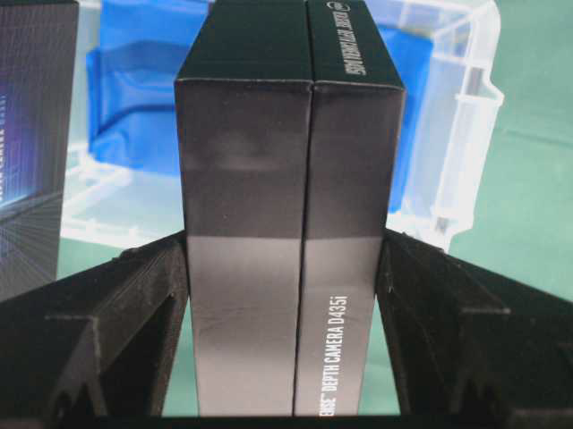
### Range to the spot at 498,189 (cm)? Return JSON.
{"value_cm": 50.2}

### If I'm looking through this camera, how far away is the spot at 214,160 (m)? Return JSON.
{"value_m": 0.134}

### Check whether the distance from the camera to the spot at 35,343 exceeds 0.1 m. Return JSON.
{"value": false}

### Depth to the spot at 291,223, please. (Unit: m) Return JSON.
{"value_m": 0.144}

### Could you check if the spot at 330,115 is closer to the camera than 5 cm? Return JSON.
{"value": false}

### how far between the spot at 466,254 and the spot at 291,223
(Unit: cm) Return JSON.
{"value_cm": 41.2}

